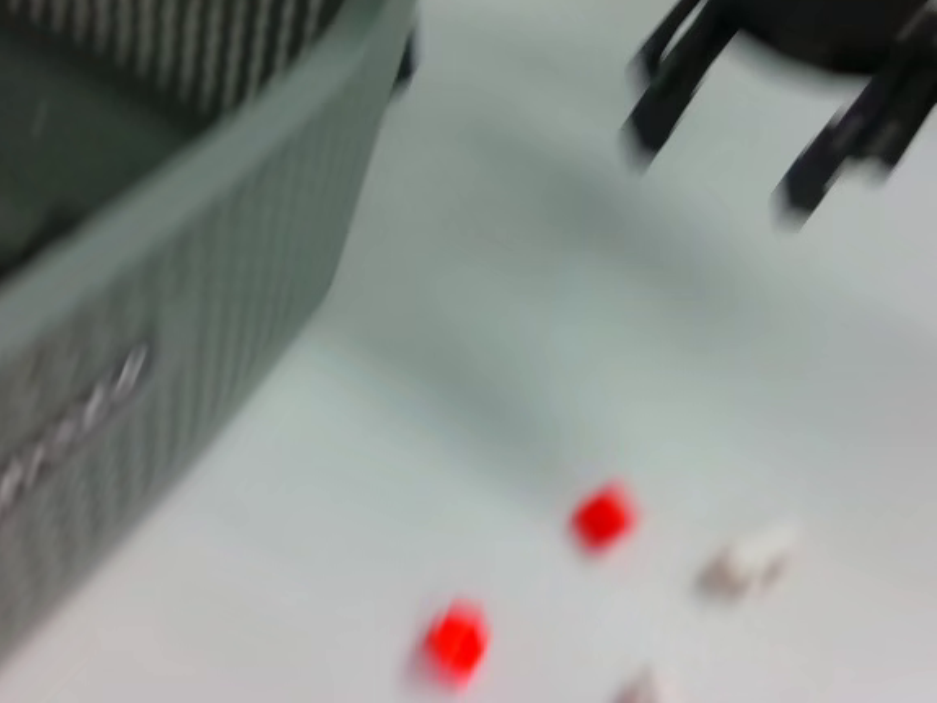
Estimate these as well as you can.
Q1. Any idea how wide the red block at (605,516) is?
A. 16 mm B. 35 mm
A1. A

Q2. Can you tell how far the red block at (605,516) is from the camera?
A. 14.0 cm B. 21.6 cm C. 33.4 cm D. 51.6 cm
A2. C

